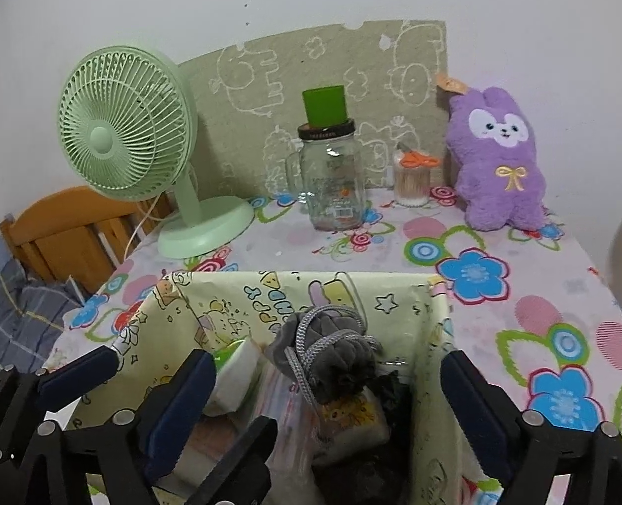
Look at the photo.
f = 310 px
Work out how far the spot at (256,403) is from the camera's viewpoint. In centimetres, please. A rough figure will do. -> 16 centimetres
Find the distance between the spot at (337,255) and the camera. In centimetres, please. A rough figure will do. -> 36 centimetres
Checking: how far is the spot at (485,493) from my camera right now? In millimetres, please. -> 123 millimetres
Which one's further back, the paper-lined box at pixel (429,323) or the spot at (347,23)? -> the spot at (347,23)
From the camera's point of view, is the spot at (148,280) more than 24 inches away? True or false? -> false
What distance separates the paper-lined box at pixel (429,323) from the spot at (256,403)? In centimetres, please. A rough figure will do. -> 11 centimetres
